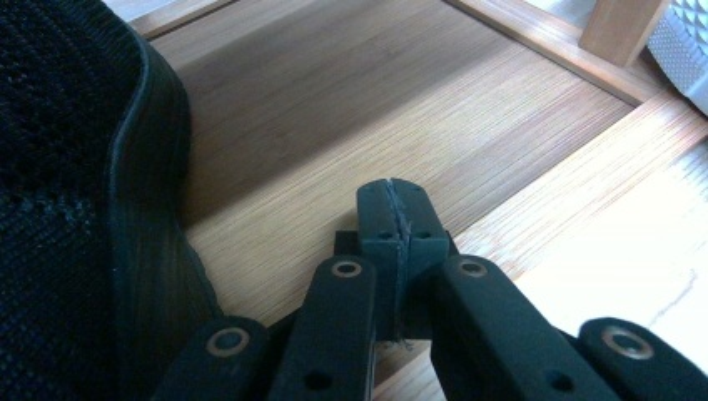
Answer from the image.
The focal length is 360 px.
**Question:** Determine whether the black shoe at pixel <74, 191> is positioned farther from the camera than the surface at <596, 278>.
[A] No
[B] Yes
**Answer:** A

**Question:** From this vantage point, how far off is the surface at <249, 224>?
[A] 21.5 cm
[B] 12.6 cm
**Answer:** B

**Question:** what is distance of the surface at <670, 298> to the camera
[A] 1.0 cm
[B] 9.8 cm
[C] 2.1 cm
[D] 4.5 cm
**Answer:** B

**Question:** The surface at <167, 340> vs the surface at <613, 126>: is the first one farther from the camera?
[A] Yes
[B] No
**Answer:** B

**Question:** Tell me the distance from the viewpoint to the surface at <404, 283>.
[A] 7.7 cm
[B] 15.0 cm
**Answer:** A

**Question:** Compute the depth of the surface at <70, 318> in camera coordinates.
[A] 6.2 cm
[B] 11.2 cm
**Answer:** A

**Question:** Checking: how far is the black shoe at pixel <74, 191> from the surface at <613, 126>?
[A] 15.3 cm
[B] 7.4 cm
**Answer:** A

